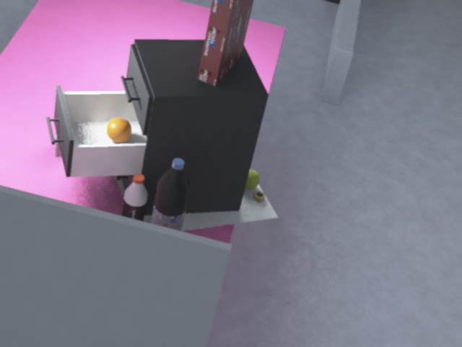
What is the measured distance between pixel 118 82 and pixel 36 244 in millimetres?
1321

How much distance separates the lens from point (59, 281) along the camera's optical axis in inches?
86.25

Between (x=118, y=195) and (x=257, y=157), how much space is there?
1.44 meters

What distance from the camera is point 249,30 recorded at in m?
3.80

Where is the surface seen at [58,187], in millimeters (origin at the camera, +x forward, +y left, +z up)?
(2903, 510, -41)

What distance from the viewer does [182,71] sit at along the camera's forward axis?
106.89 inches

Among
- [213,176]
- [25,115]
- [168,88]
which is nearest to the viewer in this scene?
[168,88]

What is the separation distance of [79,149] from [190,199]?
0.39m

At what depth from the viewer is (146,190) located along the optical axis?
273.3cm

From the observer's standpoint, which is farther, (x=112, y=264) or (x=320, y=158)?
(x=320, y=158)

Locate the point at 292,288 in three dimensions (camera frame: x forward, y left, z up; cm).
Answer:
(369.8, -23.2, -43.2)

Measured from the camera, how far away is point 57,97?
281.2cm

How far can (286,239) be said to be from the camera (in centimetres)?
390.5

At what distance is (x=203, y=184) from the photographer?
2.86 m

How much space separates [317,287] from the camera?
372.8 cm

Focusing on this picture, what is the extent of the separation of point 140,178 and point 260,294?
1.10 metres

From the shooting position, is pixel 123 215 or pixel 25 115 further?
pixel 25 115

